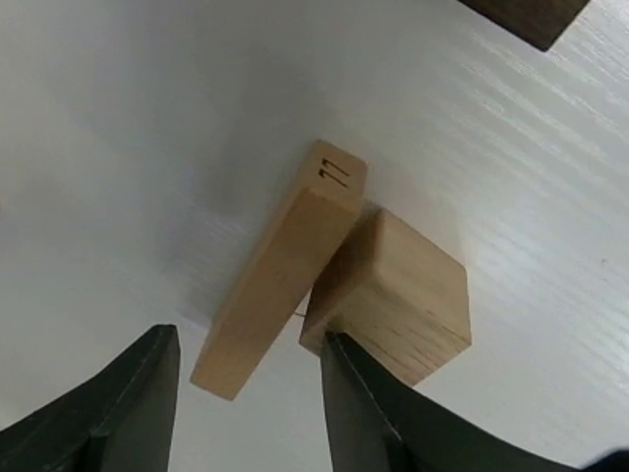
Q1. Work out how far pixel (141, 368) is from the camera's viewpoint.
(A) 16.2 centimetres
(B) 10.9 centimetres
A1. B

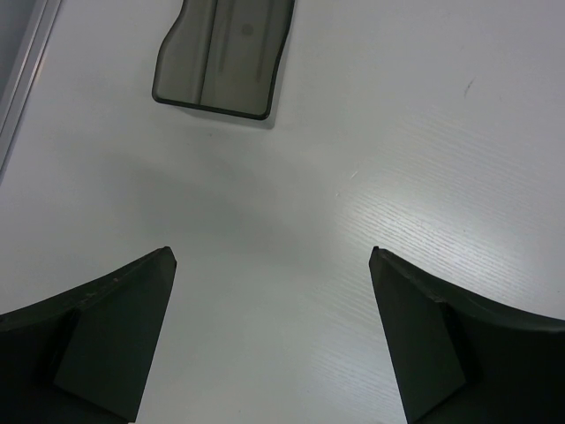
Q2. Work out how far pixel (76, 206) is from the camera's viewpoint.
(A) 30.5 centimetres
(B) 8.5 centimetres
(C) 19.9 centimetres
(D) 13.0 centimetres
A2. A

